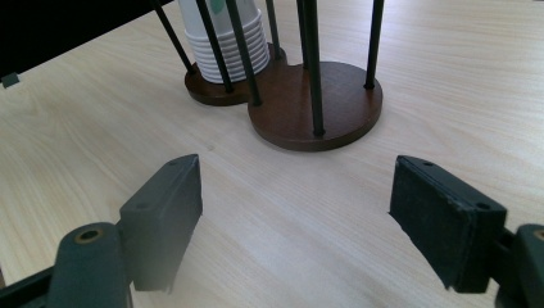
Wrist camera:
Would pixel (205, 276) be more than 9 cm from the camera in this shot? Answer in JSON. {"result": true}
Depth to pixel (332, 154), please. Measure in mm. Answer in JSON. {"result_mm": 193}
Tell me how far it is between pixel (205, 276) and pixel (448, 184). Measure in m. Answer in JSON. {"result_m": 0.125}
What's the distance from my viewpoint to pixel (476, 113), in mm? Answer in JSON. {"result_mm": 195}
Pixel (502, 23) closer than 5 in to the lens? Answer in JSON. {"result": false}
